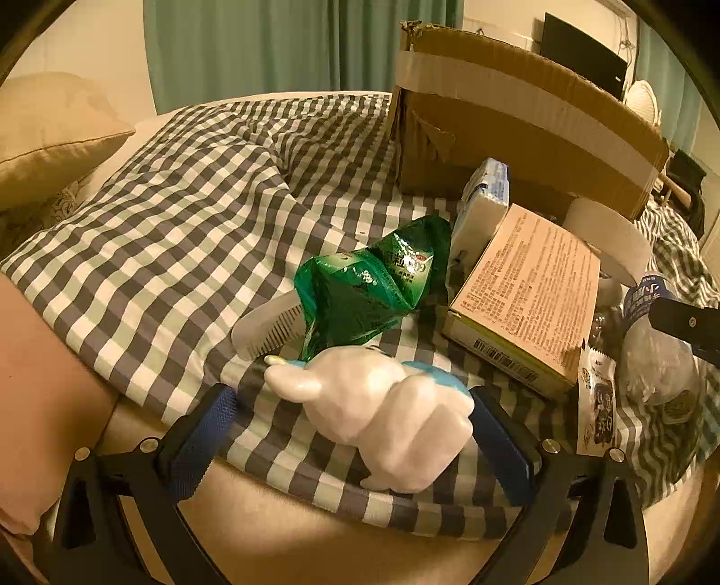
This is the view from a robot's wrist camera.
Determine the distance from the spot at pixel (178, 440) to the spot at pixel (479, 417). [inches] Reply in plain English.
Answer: From the spot at pixel (178, 440) to the spot at pixel (479, 417) it is 4.0 inches.
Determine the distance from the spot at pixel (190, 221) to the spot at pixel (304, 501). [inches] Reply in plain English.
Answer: From the spot at pixel (190, 221) to the spot at pixel (304, 501) it is 6.4 inches.
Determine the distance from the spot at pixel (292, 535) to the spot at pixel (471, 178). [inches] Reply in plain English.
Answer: From the spot at pixel (292, 535) to the spot at pixel (471, 178) it is 9.1 inches.
